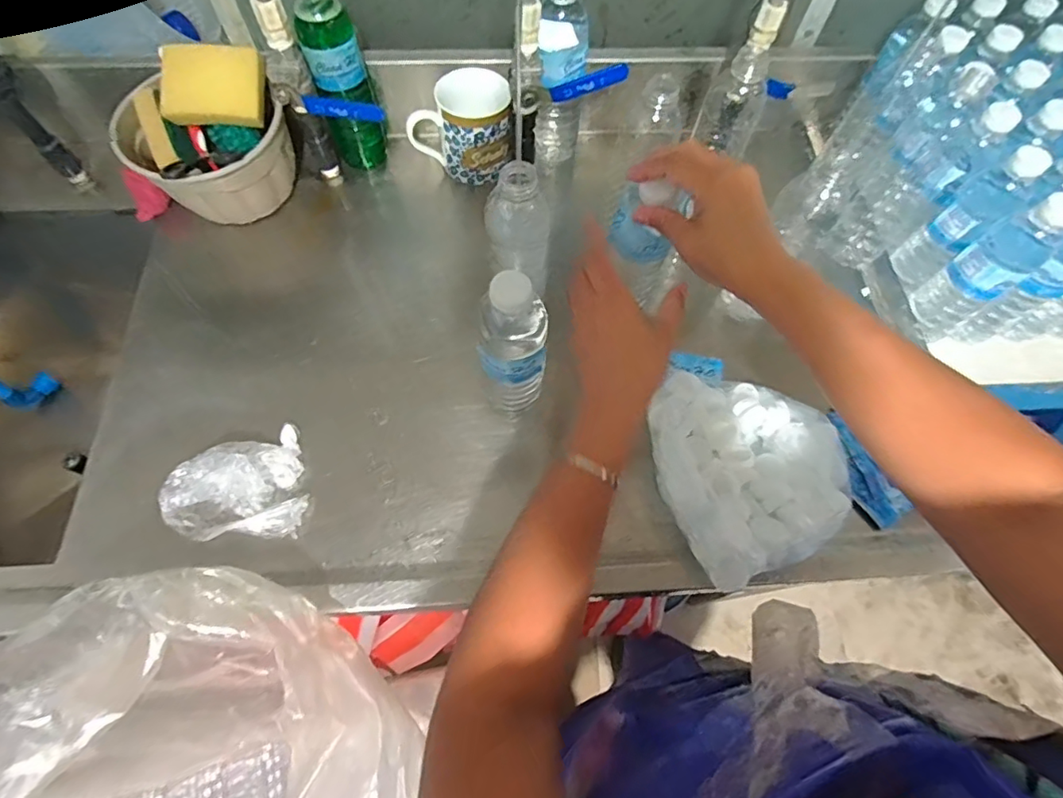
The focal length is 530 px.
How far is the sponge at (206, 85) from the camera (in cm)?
57.4
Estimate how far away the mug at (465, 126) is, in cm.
64.4
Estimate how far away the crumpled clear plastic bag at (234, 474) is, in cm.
50.6
